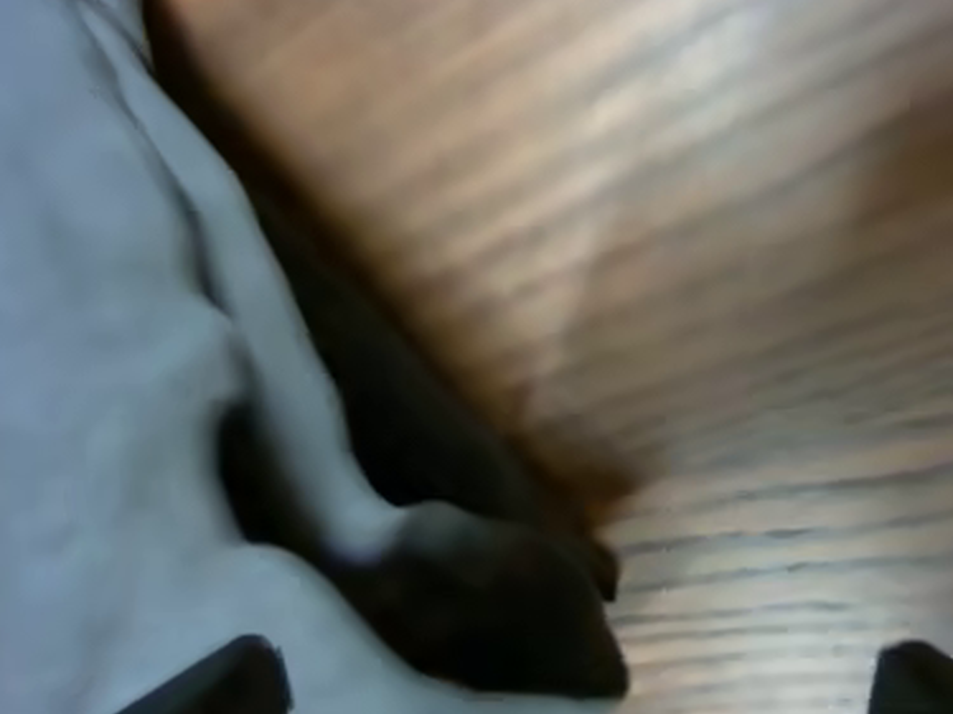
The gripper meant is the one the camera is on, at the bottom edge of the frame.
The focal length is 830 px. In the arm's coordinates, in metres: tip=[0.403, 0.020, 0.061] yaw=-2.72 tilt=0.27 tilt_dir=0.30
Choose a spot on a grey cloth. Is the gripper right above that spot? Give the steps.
Grey cloth: at (16, 570)
Spot straight below the gripper: (679, 420)
Error right in the image ≈ -0.169 m
Error up in the image ≈ -0.059 m
Image right, in the arm's axes = (cos(yaw), sin(yaw)) = (cos(-2.72), sin(-2.72)) = (-0.912, -0.409)
Image up, in the arm's axes = (-sin(yaw), cos(yaw)) = (0.409, -0.912)
Move = error right × image right + error up × image up = -0.169 × (-0.912, -0.409) + (-0.059) × (0.409, -0.912) = (0.130, 0.123) m
New position = tip + move = (0.403, 0.020) + (0.130, 0.123) = (0.533, 0.143) m
Distance to move = √(0.130² + 0.123²) = 0.179 m
Lined up (within 0.02 m)? 0.179 ≥ 0.02, so no
